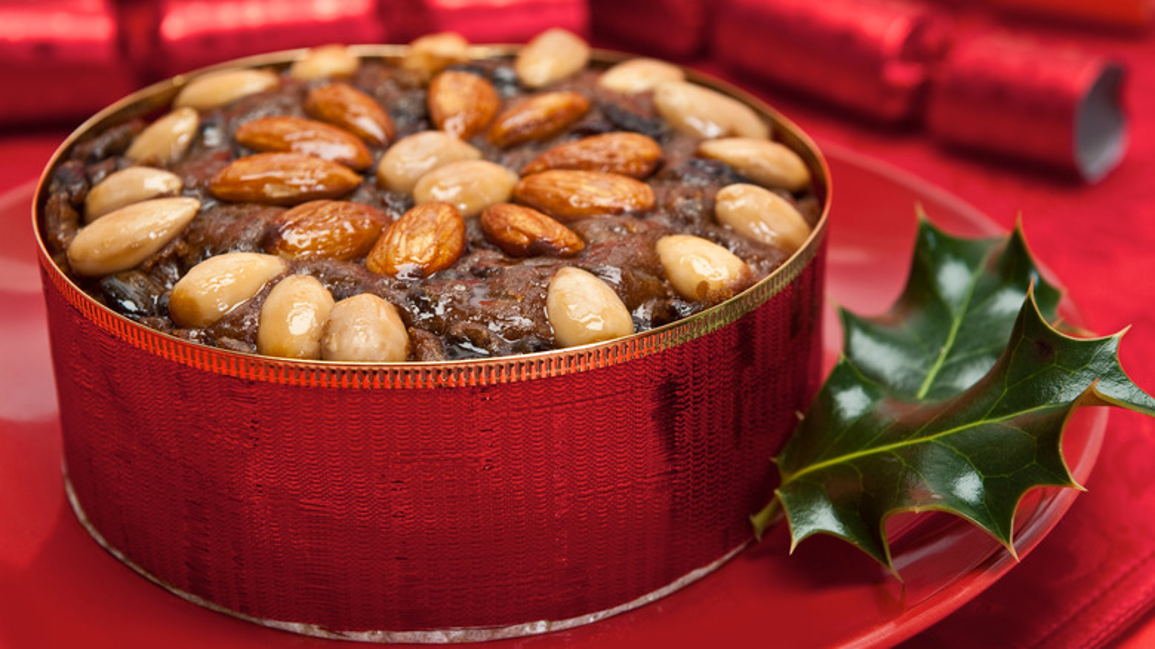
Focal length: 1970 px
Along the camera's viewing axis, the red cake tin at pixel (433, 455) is 297 mm out.
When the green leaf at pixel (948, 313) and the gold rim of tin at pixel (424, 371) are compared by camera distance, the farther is the green leaf.
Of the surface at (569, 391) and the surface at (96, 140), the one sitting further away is the surface at (96, 140).
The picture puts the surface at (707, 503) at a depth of 322 mm.
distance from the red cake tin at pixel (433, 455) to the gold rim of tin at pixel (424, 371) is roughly 14 mm
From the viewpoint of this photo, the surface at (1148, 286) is 437 mm away.
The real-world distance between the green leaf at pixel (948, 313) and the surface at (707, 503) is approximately 65 mm.
